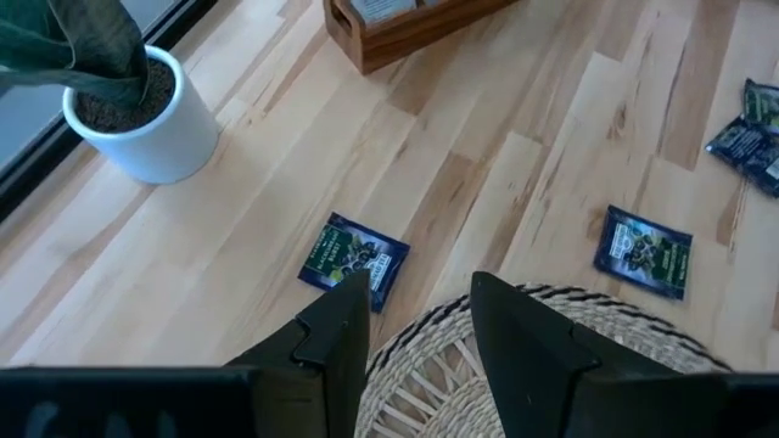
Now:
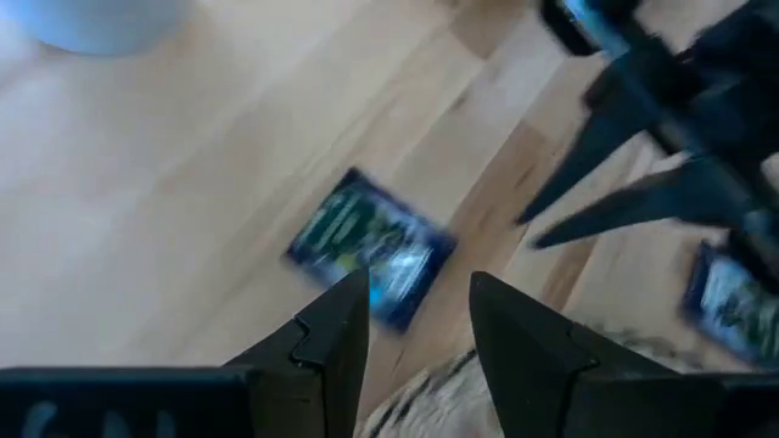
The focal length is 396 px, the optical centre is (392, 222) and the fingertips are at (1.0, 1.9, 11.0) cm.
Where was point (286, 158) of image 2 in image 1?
[290, 218]
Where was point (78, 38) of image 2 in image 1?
[158, 172]
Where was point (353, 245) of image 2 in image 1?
[339, 263]
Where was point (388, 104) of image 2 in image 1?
[353, 164]
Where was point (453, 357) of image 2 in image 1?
[414, 323]
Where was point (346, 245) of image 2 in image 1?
[335, 264]
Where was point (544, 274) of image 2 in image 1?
[479, 257]
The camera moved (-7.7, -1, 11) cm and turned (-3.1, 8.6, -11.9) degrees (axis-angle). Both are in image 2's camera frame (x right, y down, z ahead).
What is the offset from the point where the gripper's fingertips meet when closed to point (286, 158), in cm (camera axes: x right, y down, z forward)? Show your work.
Match in image 1: (290, 218)
Lens distortion: small
With the camera's turn undone = (290, 218) rotated by (3.1, -8.6, 11.9) degrees = (229, 167)
Disparity in x = 229 - 286 = -57 px
Pixels from centre = 229 - 392 = -163 px
Depth = (focal length * move right - pixels from centre * move ahead) / disparity = (396 * (-7.7) - (-163) * 11) / (-57) = (-3049.2 - (-1793)) / (-57) = -1256.2 / (-57) = 22.0 cm
Right of the camera = (x - centre x) * depth / focal length = (286 - 392) * 22.0 / 396 = -5.9 cm
Down from the camera = (y - centre y) * depth / focal length = (158 - 222) * 22.0 / 396 = -3.6 cm
From the fingertips = (right, down, depth) - fingertips = (-5.9, -3.6, 22.0) - (1.0, 1.9, 11.0) = (-6.9, -5.5, 11.0) cm
Between the fingers? no
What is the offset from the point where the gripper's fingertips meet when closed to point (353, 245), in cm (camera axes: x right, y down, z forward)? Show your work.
Match in image 1: (339, 263)
Lens distortion: small
With the camera's turn undone = (339, 263) rotated by (3.1, -8.6, 11.9) degrees = (272, 224)
Disparity in x = 272 - 353 = -81 px
Pixels from centre = 272 - 392 = -120 px
Depth = (focal length * move right - pixels from centre * move ahead) / disparity = (396 * (-7.7) - (-120) * 11) / (-81) = (-3049.2 - (-1320)) / (-81) = -1729.2 / (-81) = 21.3 cm
Right of the camera = (x - centre x) * depth / focal length = (353 - 392) * 21.3 / 396 = -2.1 cm
Down from the camera = (y - centre y) * depth / focal length = (245 - 222) * 21.3 / 396 = 1.2 cm
From the fingertips = (right, down, depth) - fingertips = (-2.1, 1.2, 21.3) - (1.0, 1.9, 11.0) = (-3.1, -0.7, 10.3) cm
Between the fingers? no
